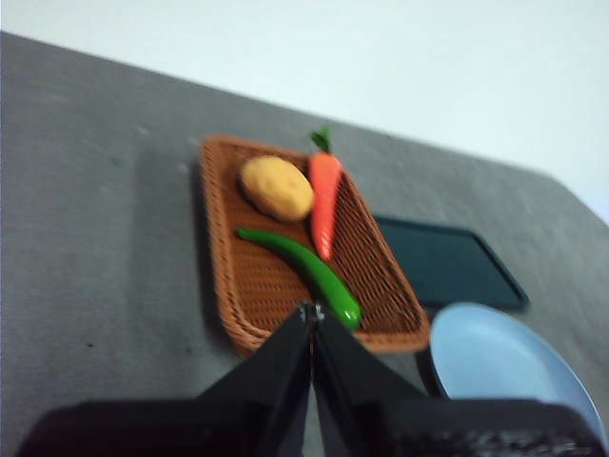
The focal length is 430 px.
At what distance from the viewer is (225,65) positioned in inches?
28.05

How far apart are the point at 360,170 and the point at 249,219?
28.8 cm

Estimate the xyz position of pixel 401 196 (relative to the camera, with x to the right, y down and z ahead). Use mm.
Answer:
(145, -53, 703)

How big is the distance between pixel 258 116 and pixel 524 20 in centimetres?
51.9

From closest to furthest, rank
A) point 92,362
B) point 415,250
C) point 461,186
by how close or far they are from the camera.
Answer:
1. point 92,362
2. point 415,250
3. point 461,186

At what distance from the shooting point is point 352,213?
50.4cm

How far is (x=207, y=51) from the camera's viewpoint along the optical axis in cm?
69.0

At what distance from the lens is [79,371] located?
0.302 metres

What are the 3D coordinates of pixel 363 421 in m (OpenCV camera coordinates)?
(0.008, 0.029, 0.065)

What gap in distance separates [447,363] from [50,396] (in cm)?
35.6

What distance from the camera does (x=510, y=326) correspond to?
20.39 inches

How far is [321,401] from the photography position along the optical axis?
0.356 feet

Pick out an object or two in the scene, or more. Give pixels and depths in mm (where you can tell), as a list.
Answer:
- brown wicker basket (243,296)
- round orange-brown potato (277,187): 466 mm
- red-orange carrot (324,200): 498 mm
- pepper (304,268): 429 mm

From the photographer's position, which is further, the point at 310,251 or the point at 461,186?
the point at 461,186

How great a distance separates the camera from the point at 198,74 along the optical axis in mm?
712

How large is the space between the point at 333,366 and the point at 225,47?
27.40 inches

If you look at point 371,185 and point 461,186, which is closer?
point 371,185

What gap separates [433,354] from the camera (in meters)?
0.436
